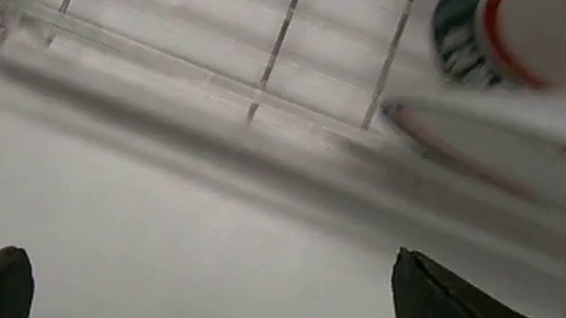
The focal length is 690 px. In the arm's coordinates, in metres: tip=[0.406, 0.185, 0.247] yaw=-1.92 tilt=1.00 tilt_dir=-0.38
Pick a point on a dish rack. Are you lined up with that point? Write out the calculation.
Dish rack: pixel (268, 48)
Where the gripper would land if lowered vertically: (210, 267)
Gap right in the picture: about 0.031 m
Gap up in the picture: about 0.121 m
Picture right, in the arm's axes = (cos(yaw), sin(yaw)) = (cos(-1.92), sin(-1.92)) = (-0.342, -0.940)
Picture up, in the arm's axes = (-sin(yaw), cos(yaw)) = (0.940, -0.342)
Move = gap right * picture right + gap up * picture up = 0.031 * (-0.342, -0.940) + 0.121 * (0.940, -0.342) = (0.103, -0.071) m
Target = tip + move = (0.406, 0.185) + (0.103, -0.071) = (0.509, 0.114) m
Distance to move = sqrt(0.103^2 + (-0.071)^2) = 0.125 m
Lined up (within 0.02 m)? 0.125 >= 0.02, so no
